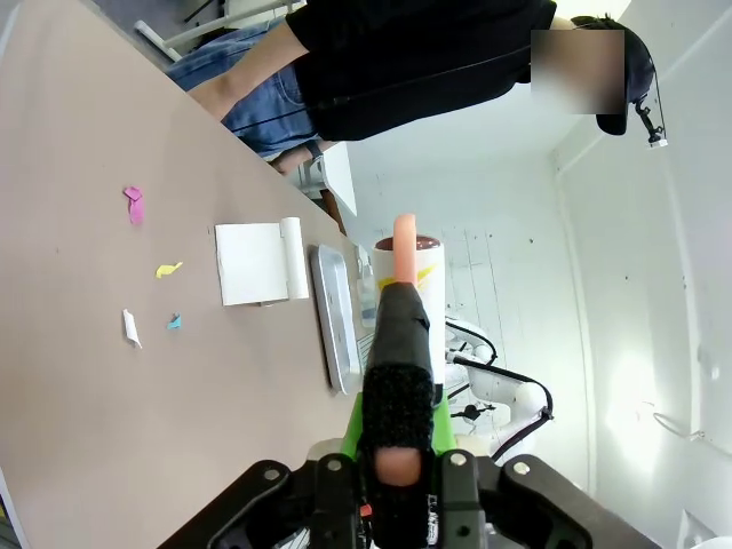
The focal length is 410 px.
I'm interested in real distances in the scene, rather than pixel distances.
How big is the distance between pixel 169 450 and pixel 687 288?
2.62m

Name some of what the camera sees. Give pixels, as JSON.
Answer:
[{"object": "lint roller", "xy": [403, 262]}]

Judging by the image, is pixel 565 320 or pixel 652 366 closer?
pixel 652 366

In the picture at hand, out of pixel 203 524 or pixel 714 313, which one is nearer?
pixel 203 524

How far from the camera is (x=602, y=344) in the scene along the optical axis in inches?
132.35

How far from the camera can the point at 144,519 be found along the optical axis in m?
0.27

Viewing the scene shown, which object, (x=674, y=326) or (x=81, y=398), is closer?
(x=81, y=398)

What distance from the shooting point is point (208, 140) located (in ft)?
1.65

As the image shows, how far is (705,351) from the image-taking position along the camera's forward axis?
1779 millimetres

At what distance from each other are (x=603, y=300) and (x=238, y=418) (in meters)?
3.59

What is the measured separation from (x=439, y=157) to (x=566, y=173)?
1.33m

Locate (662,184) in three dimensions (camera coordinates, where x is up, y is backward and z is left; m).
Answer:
(0.596, -2.066, -1.824)

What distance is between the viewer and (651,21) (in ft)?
5.46

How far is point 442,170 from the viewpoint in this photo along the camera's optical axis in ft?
14.13

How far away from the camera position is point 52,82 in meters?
0.23

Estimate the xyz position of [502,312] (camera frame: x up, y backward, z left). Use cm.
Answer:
(-32.2, -409.6, -138.3)

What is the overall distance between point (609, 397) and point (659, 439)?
96.8 cm

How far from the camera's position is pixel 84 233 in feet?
0.88
